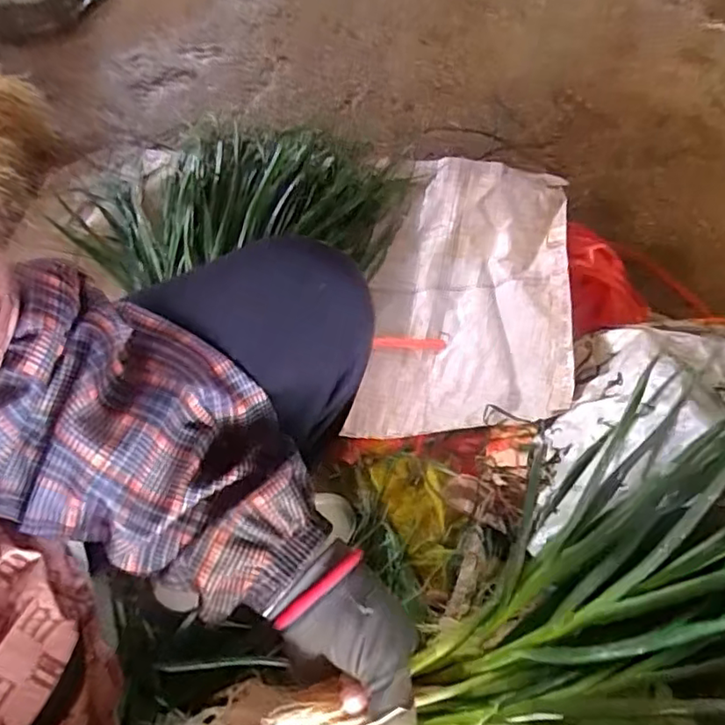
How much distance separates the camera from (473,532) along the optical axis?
2.121 feet

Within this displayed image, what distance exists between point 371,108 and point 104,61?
0.58 meters

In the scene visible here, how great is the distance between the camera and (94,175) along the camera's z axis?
1024 mm

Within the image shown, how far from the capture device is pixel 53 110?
3.688ft

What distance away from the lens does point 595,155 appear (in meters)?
1.10

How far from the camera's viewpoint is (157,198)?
3.254 feet

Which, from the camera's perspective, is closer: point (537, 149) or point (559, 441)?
point (559, 441)

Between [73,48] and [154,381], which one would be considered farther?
[73,48]

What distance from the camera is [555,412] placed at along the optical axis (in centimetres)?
67.1

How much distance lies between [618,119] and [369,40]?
1.709ft

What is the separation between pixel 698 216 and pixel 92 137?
1070mm

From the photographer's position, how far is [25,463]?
34.1 cm

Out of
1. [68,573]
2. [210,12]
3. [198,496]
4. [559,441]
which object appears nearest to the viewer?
[198,496]

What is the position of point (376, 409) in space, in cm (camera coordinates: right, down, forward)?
(1.9, 6.0, 78.9)

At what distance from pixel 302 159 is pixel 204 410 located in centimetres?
73.3

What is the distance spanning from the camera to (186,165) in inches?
40.86

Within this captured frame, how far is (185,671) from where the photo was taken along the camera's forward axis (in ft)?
2.00

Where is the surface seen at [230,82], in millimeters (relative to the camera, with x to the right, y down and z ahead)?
(-258, -546, 1201)

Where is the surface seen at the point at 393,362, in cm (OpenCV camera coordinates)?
(4.3, 0.1, 84.4)

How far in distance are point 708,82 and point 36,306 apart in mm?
1286

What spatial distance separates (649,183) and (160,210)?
81.6 centimetres

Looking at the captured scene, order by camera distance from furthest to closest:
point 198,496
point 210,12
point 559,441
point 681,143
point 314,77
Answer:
point 210,12 → point 314,77 → point 681,143 → point 559,441 → point 198,496
